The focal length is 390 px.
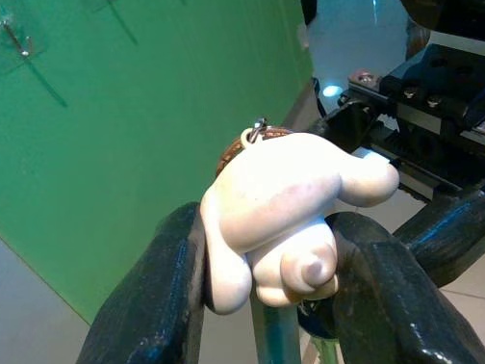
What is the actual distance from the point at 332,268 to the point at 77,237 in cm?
31.9

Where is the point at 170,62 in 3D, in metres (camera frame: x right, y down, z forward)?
(-0.080, -0.134, 0.439)

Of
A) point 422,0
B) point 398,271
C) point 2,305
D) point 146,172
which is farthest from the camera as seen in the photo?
point 146,172

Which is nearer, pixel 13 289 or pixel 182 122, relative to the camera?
pixel 13 289

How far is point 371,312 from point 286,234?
0.95 inches

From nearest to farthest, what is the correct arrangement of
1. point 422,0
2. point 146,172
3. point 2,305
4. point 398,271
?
1. point 398,271
2. point 422,0
3. point 2,305
4. point 146,172

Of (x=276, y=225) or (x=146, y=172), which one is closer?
(x=276, y=225)

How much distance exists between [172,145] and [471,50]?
1.158 feet

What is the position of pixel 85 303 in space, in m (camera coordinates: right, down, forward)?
(-0.150, 0.116, 0.369)

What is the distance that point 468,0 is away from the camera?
0.111 meters

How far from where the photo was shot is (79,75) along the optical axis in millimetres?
343

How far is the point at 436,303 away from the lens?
0.064 metres

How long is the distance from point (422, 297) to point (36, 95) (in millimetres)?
326

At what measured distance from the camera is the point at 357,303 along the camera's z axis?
0.254ft

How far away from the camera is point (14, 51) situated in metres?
0.294

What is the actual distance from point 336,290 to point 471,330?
30 mm

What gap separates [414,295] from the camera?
0.065 meters

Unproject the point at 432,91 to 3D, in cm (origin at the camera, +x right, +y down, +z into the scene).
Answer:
(6.5, -3.1, 13.5)

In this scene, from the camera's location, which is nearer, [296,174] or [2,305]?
[296,174]

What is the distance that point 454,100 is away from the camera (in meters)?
0.128

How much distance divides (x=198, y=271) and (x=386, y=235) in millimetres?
41

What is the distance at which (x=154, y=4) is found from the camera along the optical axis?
1.354 feet

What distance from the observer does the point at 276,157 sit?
0.088 m
